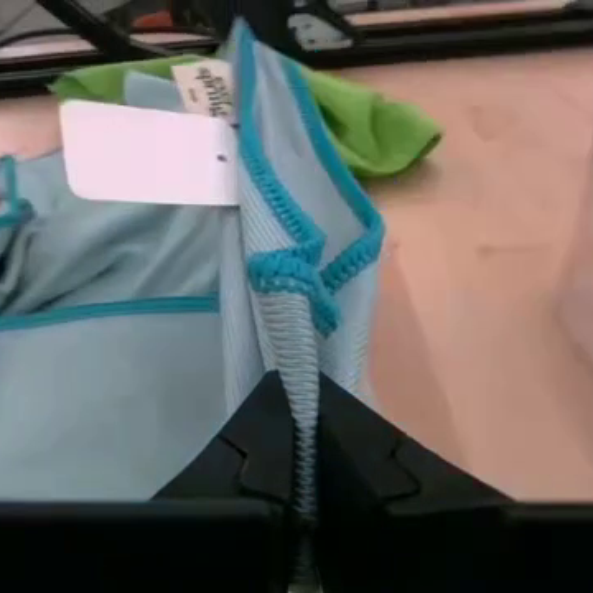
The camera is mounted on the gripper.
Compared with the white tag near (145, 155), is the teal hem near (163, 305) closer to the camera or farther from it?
farther
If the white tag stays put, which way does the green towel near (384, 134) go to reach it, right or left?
left
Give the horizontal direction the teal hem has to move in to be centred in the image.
right
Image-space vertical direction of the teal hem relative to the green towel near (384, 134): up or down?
down
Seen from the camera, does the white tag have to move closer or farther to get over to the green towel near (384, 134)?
farther
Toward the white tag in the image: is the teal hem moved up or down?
up
